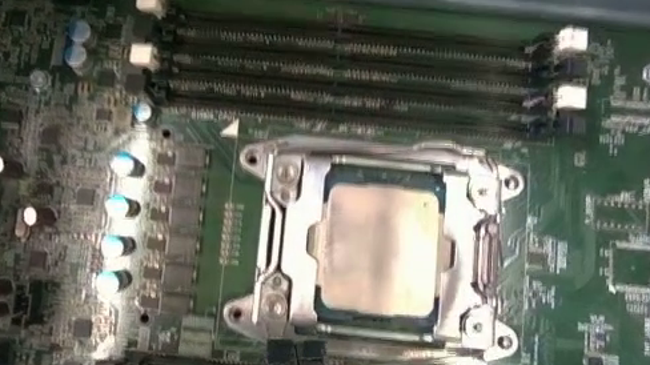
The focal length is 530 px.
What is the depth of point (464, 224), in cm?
18.2
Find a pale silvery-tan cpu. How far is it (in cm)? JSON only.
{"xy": [378, 241], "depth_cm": 18.0}
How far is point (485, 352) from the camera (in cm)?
18.2
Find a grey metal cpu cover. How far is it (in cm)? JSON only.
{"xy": [297, 247], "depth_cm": 18.2}
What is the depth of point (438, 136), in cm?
19.2
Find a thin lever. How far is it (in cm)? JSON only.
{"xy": [485, 247], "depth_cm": 18.2}
